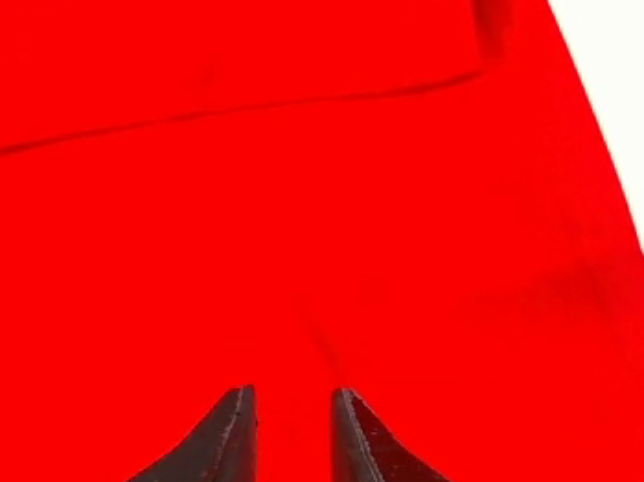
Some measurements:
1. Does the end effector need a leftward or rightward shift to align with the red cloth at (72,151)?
left
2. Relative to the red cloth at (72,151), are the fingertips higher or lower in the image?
lower
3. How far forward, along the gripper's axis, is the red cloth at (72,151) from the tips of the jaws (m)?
0.107
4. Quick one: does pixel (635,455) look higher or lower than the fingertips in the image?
lower
